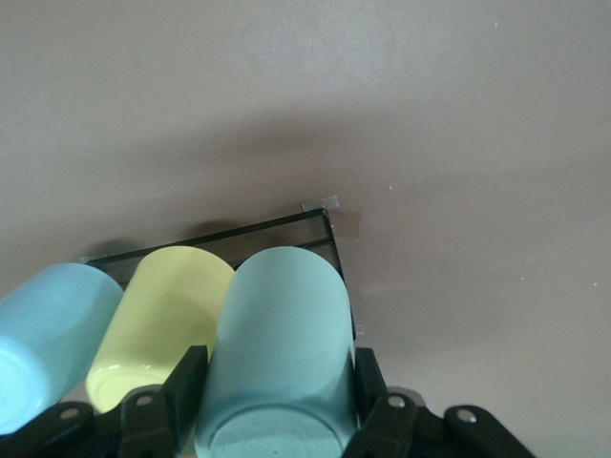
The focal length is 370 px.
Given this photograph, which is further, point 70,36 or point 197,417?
point 70,36

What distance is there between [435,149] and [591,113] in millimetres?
119

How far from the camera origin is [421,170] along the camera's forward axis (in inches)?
11.68

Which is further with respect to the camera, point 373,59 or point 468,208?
point 468,208

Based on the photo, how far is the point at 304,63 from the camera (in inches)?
10.56

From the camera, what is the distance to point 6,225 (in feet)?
1.041

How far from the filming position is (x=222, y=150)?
292mm

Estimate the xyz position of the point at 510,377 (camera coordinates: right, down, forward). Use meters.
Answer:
(0.207, 0.150, 0.374)

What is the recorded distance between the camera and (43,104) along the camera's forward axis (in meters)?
0.281

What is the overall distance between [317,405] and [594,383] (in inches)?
15.83

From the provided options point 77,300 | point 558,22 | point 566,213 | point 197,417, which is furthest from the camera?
point 566,213

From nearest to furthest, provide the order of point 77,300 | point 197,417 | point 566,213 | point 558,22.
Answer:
1. point 197,417
2. point 77,300
3. point 558,22
4. point 566,213

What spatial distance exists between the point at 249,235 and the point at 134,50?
0.164m

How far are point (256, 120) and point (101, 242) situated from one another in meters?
0.175

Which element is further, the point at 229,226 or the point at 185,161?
the point at 229,226

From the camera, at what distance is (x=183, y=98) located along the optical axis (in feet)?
0.913

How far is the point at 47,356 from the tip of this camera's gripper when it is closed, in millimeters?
126

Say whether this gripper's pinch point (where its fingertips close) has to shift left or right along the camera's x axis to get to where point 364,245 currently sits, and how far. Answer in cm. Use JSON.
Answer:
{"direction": "right", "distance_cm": 6.0}

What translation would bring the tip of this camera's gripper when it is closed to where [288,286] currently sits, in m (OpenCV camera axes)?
(0.002, -0.035, 0.001)

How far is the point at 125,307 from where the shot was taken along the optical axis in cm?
20.1

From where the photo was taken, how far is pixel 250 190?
0.997ft

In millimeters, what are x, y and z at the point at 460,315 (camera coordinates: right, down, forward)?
(144, 80, 347)

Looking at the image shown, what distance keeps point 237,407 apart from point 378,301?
9.54 inches

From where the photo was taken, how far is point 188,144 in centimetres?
29.1

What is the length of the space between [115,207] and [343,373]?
258 mm

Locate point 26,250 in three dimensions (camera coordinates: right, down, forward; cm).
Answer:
(-25.1, 1.8, 32.6)

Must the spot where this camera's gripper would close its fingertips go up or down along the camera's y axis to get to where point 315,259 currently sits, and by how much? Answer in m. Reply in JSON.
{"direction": "up", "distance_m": 0.045}
